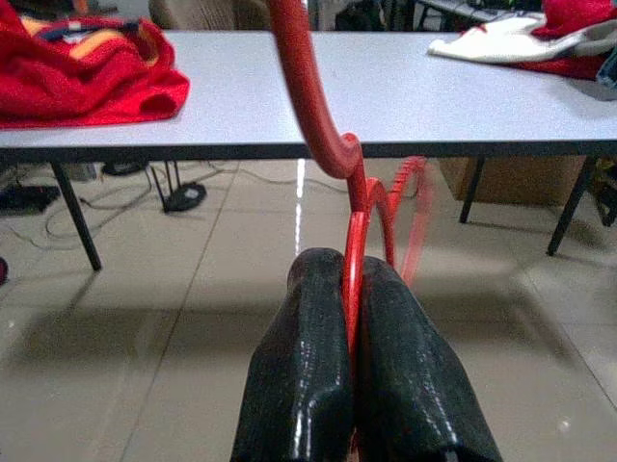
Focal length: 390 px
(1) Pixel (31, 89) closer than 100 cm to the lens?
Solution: yep
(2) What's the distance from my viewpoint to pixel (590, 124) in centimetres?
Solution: Close to 49.8 cm.
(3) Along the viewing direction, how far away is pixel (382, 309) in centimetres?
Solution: The depth is 7.0 cm.
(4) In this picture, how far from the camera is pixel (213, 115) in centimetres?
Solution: 51.9 cm, roughly.
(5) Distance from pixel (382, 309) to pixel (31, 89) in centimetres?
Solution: ~52.6 cm
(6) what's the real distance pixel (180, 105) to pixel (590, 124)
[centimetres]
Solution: Around 53.4 cm.
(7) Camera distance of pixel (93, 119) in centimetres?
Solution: 46.2 cm, roughly.
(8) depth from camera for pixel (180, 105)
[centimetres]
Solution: It's roughly 51.7 cm from the lens.
